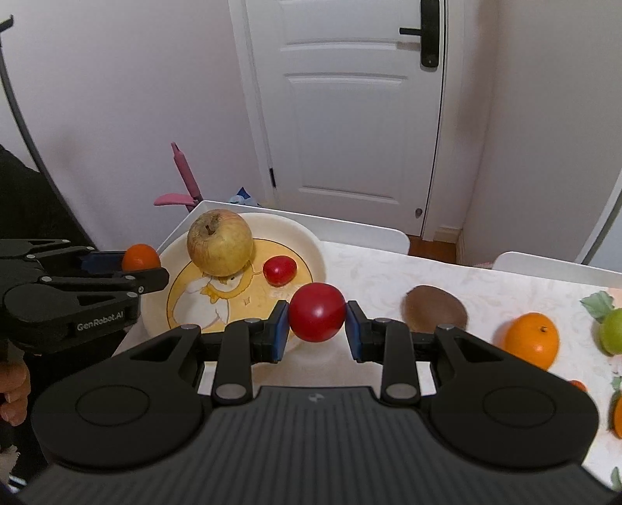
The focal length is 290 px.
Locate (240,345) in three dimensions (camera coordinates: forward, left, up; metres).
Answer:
(0.080, 0.022, -0.031)

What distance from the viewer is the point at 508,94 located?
2.122 feet

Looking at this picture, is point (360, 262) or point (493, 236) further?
point (493, 236)

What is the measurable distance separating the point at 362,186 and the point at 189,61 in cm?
90.3

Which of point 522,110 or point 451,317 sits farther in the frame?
point 522,110

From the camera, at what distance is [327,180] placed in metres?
1.346

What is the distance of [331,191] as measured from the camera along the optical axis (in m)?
1.381

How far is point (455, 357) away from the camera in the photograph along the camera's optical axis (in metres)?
0.068

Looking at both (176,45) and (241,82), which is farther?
(241,82)

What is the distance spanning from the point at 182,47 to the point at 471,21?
0.981 meters

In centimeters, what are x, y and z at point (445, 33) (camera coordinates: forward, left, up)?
(73.7, -44.7, 70.7)

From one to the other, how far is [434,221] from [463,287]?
3.598ft

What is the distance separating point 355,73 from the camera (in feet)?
3.149

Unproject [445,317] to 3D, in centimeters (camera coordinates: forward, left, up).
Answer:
(23.0, -11.4, -6.9)

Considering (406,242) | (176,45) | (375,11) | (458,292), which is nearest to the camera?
(458,292)

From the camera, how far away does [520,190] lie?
1.922ft

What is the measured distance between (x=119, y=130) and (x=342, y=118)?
0.831 m

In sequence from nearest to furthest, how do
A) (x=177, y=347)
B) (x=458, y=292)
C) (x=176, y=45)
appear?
(x=177, y=347) → (x=458, y=292) → (x=176, y=45)

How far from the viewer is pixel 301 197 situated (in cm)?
146.5

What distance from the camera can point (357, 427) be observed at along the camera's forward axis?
4.6 centimetres

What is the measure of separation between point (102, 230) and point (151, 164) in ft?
0.844

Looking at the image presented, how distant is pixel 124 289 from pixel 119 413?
0.135 metres

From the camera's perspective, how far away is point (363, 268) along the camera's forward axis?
12.40 inches
